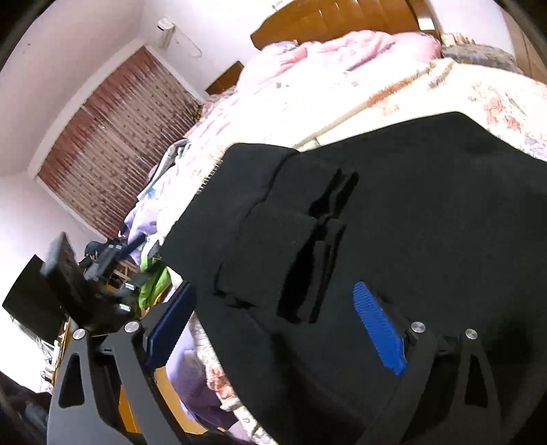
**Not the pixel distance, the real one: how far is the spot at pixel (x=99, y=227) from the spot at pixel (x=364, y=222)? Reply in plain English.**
Measured point to point, the spot at pixel (x=99, y=227) and the spot at pixel (x=364, y=222) are 465.5 cm apart.

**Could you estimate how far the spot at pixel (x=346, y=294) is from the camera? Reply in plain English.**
The spot at pixel (x=346, y=294) sits 13.6 cm from the camera.

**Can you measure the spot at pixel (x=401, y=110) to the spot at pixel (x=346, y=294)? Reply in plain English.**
In the real scene, the spot at pixel (x=401, y=110) and the spot at pixel (x=346, y=294) are separated by 23.9 cm, point to point.

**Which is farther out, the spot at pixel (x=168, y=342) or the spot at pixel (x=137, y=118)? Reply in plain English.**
Comparing the spot at pixel (x=168, y=342) with the spot at pixel (x=137, y=118), the object at greater depth is the spot at pixel (x=137, y=118).

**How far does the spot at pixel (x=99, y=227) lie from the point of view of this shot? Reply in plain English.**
The camera depth at the spot at pixel (x=99, y=227) is 314.6 cm.

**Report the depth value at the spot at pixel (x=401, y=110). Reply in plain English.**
From where the picture was taken, the spot at pixel (x=401, y=110) is about 20.6 cm away.

